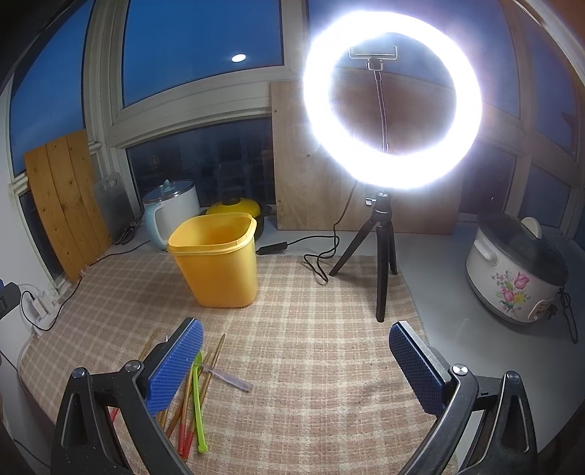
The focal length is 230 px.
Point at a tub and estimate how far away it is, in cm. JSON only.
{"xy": [216, 259], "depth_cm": 32.0}
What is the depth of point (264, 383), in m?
0.274
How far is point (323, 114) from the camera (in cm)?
29.5
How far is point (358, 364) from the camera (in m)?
0.292
